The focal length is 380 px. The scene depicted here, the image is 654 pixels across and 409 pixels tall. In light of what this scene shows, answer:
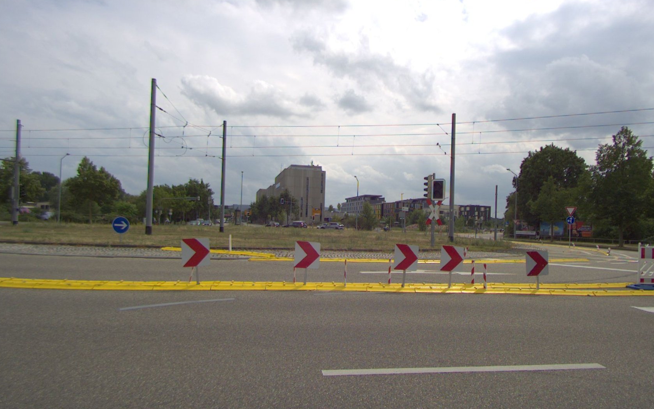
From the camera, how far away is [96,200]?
63.6 metres

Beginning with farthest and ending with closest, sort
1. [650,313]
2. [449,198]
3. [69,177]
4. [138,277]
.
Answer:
[69,177] → [449,198] → [138,277] → [650,313]

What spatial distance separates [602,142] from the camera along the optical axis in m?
45.0

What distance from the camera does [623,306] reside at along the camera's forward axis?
6912 millimetres

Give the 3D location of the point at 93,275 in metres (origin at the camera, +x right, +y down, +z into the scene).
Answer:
(-5.19, 1.53, 8.64)

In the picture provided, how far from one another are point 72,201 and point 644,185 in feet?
246

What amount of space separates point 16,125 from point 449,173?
35659 mm

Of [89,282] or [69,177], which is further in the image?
[69,177]

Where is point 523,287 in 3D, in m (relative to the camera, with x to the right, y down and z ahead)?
(4.38, 1.78, 8.32)

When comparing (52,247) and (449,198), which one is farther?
(449,198)

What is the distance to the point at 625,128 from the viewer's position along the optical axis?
4438 cm

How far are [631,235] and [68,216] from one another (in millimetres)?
97359

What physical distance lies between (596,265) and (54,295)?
16.4 m

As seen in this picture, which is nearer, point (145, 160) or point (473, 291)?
point (473, 291)

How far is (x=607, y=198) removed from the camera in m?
41.5

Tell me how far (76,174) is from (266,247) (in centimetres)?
5943

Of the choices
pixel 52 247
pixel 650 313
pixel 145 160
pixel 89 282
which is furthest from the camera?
pixel 145 160

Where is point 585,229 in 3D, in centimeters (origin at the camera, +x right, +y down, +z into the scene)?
(4405, 407, 6355)

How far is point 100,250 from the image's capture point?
13313mm

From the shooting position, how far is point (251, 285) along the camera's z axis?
748 cm

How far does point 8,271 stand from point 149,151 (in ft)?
47.7

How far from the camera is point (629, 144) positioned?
141 feet

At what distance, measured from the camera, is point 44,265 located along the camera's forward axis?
390 inches
